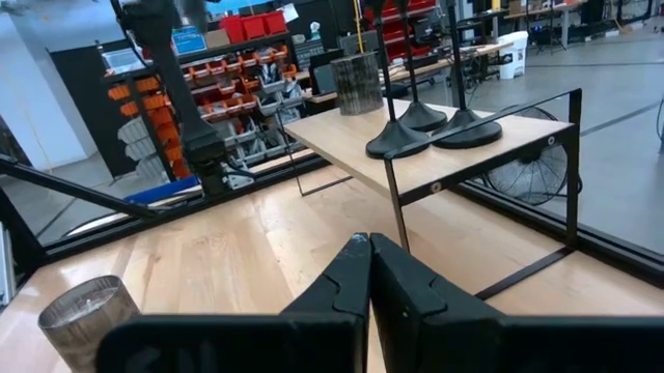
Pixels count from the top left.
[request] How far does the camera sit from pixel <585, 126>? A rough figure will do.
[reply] Depth: 269 centimeters.
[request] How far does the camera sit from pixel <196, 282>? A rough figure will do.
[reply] Depth: 48 centimeters.
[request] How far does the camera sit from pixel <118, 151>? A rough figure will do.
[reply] Depth: 405 centimeters.
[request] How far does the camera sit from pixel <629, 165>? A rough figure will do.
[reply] Depth: 203 centimeters.
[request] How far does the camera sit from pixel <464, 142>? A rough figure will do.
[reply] Depth: 32 centimeters.
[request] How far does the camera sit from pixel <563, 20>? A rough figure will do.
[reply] Depth: 518 centimeters.
